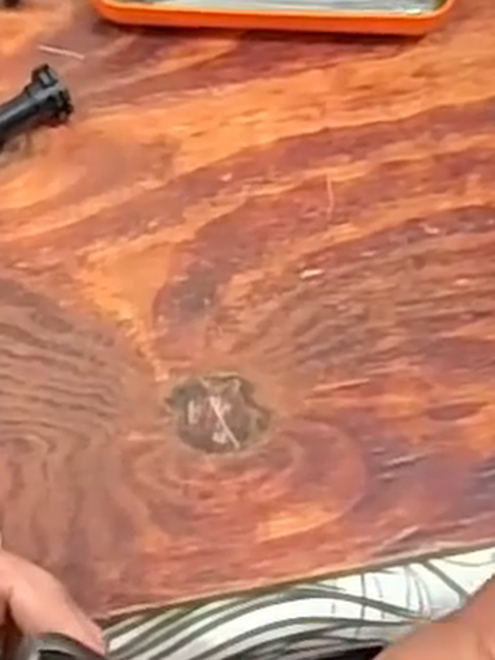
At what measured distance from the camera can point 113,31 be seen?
1.384ft

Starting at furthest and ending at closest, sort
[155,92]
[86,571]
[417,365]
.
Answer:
1. [155,92]
2. [417,365]
3. [86,571]

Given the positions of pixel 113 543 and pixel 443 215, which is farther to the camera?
pixel 443 215

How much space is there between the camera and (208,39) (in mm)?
423

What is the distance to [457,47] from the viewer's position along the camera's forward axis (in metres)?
0.432

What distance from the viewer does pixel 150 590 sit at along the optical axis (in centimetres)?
33.5

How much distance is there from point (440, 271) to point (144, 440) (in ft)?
0.405

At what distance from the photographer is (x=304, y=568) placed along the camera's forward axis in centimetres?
34.4

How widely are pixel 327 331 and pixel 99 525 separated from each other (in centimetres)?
10.3

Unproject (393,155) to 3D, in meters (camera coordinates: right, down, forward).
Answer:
(0.056, -0.067, 0.408)

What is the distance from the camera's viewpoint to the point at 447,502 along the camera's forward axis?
0.355m

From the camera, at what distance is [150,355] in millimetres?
364

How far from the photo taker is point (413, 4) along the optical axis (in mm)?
425

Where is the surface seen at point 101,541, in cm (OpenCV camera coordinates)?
(-4.7, 6.7, 33.8)

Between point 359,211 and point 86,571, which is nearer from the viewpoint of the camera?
point 86,571

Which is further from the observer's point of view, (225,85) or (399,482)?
(225,85)

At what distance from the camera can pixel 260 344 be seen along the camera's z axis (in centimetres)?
36.9

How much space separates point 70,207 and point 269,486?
0.125 meters

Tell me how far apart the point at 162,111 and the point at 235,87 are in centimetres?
3.2

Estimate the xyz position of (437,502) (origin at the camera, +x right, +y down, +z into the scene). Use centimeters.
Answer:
(6.1, 5.6, 35.5)

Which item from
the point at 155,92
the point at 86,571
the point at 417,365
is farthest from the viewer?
the point at 155,92

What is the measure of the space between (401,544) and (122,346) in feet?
0.369

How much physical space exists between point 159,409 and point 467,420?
0.104 m
